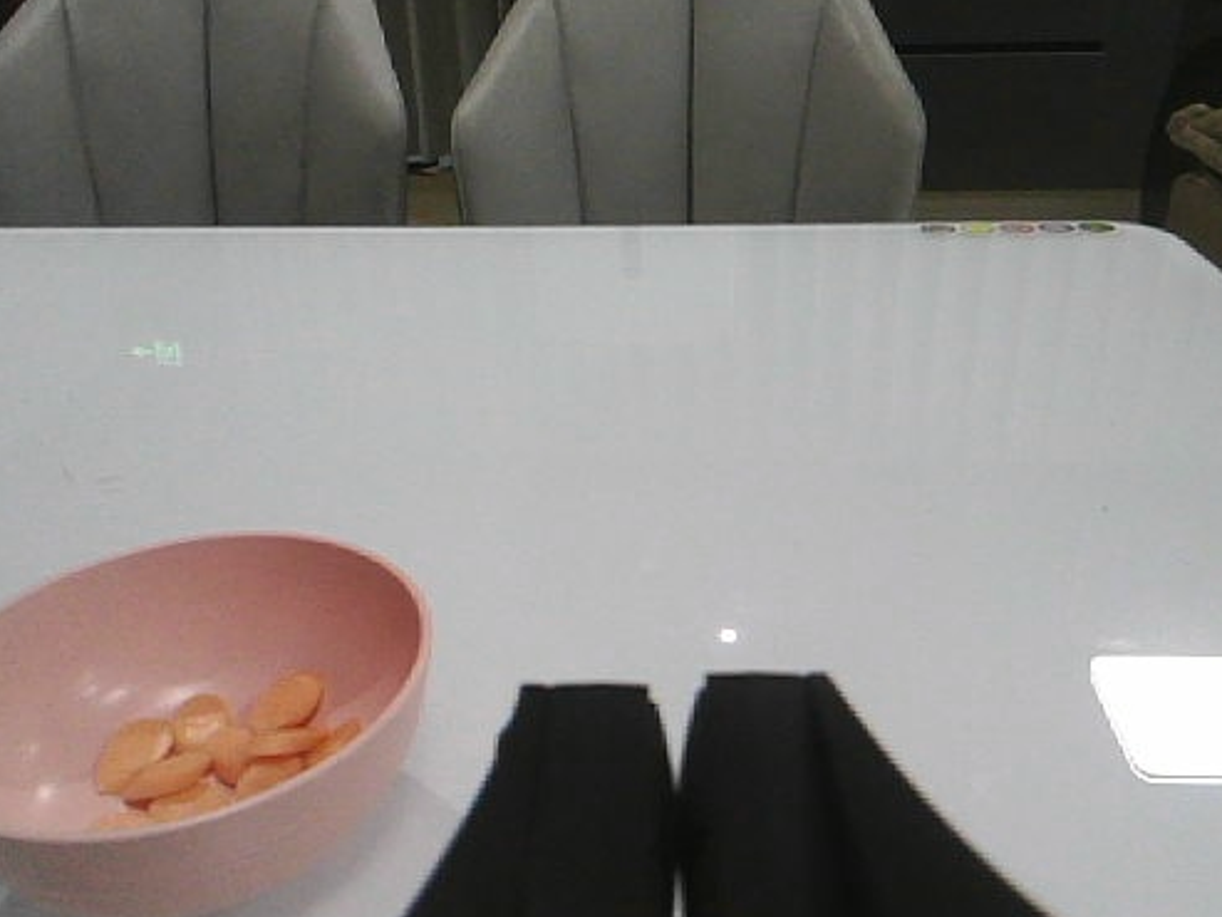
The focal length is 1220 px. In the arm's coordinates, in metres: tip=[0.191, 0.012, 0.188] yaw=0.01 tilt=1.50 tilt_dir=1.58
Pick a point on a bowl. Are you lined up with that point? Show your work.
Bowl: pixel (6, 724)
Spot straight below the gripper: below the picture
Gap right in the picture ≈ -0.182 m
Gap up in the picture ≈ 0.174 m
Picture right, in the arm's axes = (cos(yaw), sin(yaw)) = (cos(0.01), sin(0.01)) = (1.000, 0.010)
Picture up, in the arm's axes = (-sin(yaw), cos(yaw)) = (-0.010, 1.000)
Move = gap right · picture right + gap up · picture up = -0.182 · (1.000, 0.010) + 0.174 · (-0.010, 1.000) = (-0.184, 0.172) m
Target = tip + move = (0.191, 0.012) + (-0.184, 0.172) = (0.007, 0.184) m
Distance to move = √((-0.184)² + 0.172²) = 0.252 m
Lined up (within 0.02 m)? 0.252 ≥ 0.02, so no
